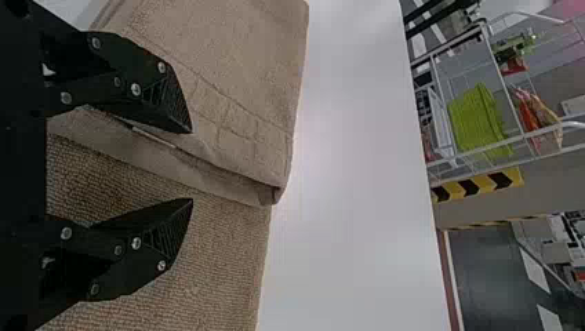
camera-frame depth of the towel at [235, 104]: 24.8 centimeters
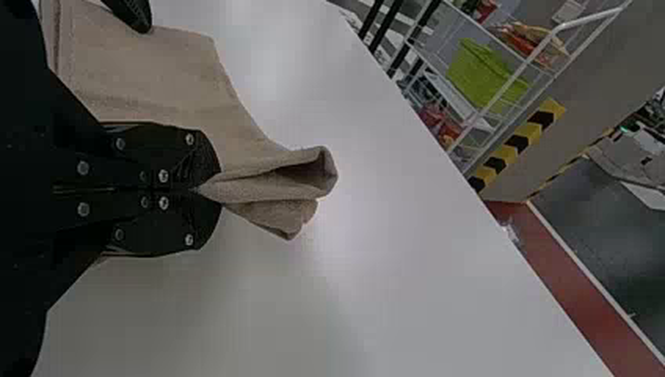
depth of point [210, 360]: 21.1 centimeters
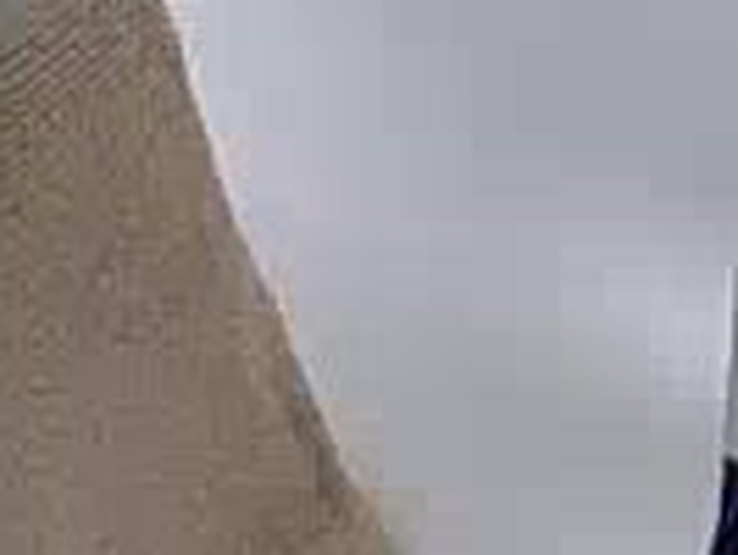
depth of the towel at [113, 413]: 26.8 centimeters
